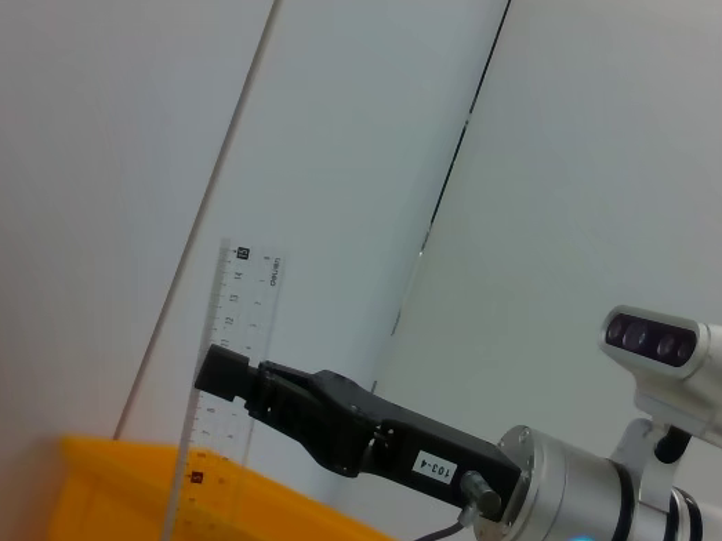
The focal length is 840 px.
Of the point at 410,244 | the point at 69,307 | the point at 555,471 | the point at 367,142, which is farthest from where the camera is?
the point at 410,244

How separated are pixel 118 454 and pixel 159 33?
268 mm

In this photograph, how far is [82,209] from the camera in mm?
494

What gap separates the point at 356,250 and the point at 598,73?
34.0cm

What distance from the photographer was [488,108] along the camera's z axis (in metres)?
0.964

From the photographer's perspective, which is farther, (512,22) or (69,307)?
(512,22)

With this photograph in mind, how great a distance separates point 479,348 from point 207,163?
1.455 feet

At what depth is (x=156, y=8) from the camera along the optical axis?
19.74 inches

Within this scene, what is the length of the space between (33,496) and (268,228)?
26.1 centimetres

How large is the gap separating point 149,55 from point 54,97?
0.236ft

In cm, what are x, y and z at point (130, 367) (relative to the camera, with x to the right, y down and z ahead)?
(-15.6, 6.6, 56.8)

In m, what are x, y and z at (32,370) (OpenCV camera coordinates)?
(-0.194, 0.059, 0.496)

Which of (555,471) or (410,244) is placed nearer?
(555,471)

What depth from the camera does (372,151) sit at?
2.568 ft

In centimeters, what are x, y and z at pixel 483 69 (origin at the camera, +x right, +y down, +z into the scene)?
(14.0, -22.9, 96.9)

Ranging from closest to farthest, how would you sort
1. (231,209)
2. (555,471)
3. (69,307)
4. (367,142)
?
1. (555,471)
2. (69,307)
3. (231,209)
4. (367,142)

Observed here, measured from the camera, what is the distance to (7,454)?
1.630ft

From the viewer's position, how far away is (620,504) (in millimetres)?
416

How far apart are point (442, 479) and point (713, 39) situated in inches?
26.12

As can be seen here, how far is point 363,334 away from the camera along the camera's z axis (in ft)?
2.950

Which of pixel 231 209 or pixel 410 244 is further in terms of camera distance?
pixel 410 244

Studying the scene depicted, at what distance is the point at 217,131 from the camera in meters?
0.578

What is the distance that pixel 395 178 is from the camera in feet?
2.771
